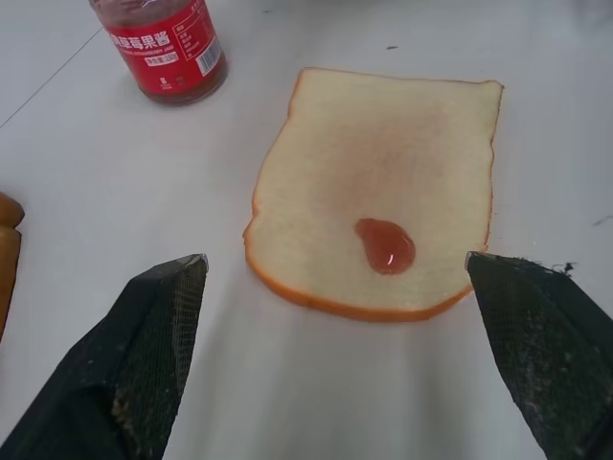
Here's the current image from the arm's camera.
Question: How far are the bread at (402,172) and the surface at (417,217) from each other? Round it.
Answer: 2cm

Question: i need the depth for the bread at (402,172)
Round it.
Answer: 17cm

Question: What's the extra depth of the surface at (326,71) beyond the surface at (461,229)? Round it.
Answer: 6cm

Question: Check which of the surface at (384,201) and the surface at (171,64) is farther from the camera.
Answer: the surface at (171,64)

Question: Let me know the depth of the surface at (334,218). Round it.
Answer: 16cm

